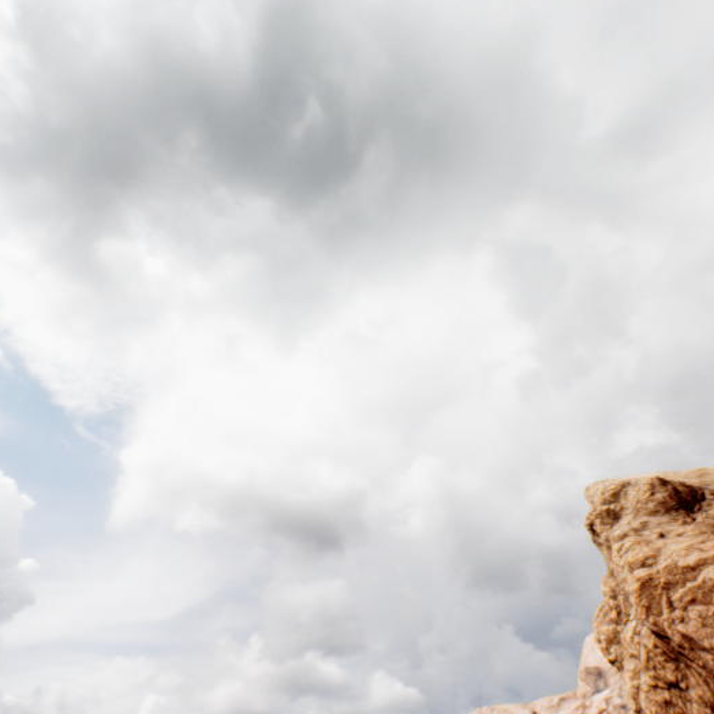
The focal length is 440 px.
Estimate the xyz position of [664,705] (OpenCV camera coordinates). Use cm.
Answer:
(1920, 2200, 2683)

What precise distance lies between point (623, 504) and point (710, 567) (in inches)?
573

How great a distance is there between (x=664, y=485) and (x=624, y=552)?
8.32 meters

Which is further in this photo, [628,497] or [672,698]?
[628,497]

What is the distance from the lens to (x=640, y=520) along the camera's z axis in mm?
38497

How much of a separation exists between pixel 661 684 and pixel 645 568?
6.72m

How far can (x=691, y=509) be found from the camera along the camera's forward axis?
3731 centimetres

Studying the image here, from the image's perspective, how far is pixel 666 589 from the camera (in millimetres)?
27692

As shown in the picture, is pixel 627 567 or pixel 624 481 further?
pixel 624 481

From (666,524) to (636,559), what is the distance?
5.89 meters

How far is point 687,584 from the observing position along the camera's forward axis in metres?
27.1

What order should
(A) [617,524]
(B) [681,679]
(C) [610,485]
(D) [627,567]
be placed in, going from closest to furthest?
(B) [681,679] → (D) [627,567] → (A) [617,524] → (C) [610,485]

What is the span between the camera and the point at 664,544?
33.0 metres

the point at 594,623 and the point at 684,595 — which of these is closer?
the point at 684,595

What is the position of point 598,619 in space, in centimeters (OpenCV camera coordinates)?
(1947, 2144, 3473)

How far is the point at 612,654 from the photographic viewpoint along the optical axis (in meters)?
32.4

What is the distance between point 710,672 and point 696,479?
67.8 feet

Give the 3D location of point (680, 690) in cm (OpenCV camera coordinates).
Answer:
(1964, 2046, 2617)

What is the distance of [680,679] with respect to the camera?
85.9 feet

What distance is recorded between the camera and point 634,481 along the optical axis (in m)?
41.7

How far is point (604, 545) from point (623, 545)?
243 inches

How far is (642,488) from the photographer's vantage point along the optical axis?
132 feet

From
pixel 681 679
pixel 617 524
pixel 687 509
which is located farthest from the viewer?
pixel 617 524
